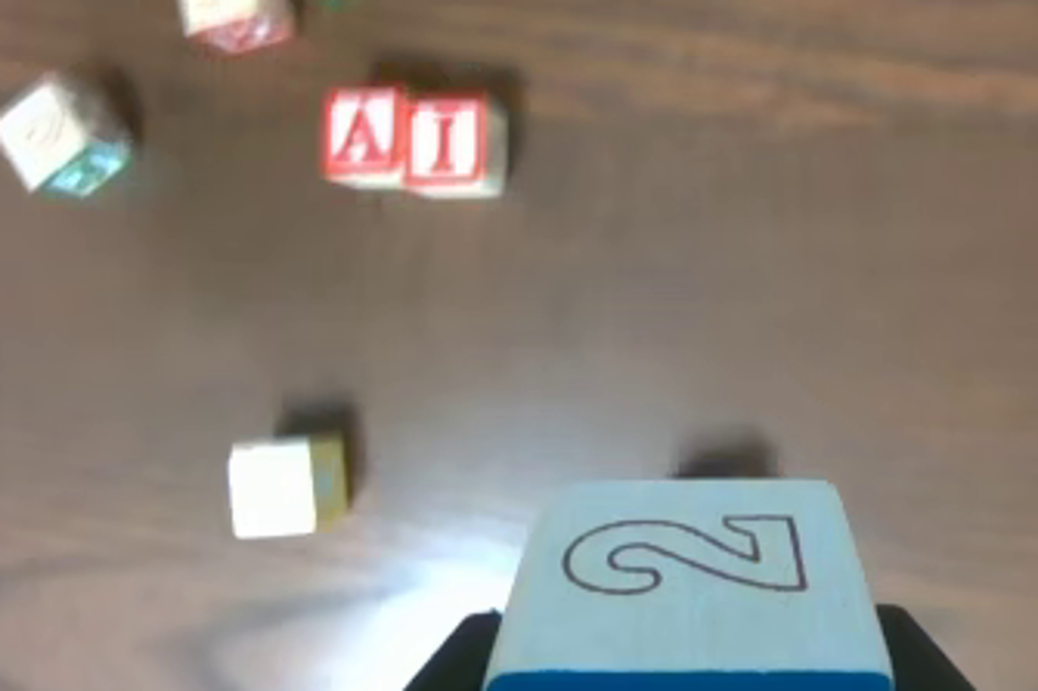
sensor-to-cube at (63, 137) distance - 37.6 centimetres
the cube at (63, 137) measured width - 4.1 centimetres
